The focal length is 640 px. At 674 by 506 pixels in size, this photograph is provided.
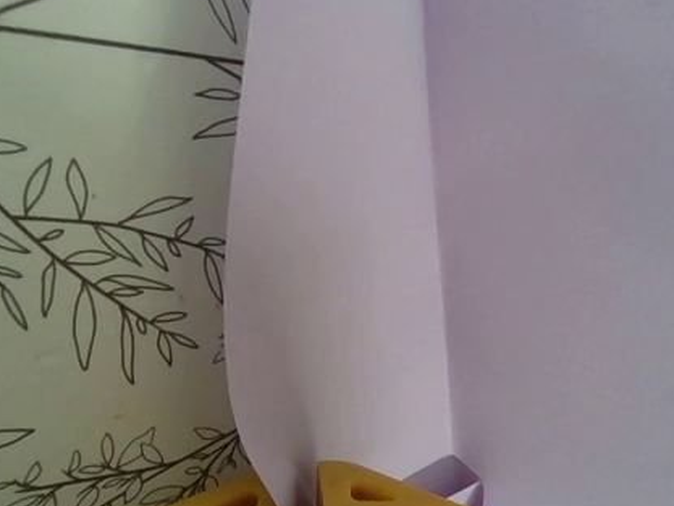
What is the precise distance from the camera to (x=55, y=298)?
0.070 metres

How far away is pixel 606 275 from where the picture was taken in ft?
0.353

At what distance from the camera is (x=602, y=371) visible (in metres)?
0.116

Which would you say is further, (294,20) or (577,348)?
(577,348)

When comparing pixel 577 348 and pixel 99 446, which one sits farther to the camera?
pixel 577 348

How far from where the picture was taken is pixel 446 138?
0.099m

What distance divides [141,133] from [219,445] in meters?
0.045

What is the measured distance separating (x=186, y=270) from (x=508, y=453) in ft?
0.254

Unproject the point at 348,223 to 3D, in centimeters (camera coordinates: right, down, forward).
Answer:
(0.1, -0.4, 9.2)

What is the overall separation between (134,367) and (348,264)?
1.31 inches

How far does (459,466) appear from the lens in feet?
0.409

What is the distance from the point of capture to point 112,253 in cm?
7.3

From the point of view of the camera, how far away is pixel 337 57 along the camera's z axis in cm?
8.4

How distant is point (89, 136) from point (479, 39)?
0.056 metres

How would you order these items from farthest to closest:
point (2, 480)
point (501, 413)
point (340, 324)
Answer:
point (501, 413) → point (340, 324) → point (2, 480)

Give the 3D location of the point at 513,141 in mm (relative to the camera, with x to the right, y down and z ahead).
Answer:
(27, -17, 99)

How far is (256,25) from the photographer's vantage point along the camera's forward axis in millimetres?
77
